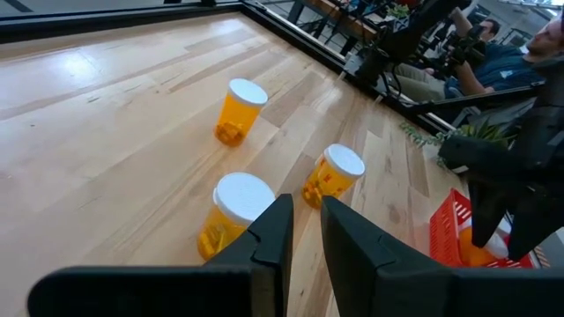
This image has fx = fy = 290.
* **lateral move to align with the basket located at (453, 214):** Right: 19.9 centimeters
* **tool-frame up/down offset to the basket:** Down: 12.6 centimeters
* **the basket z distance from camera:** 35.0 centimeters
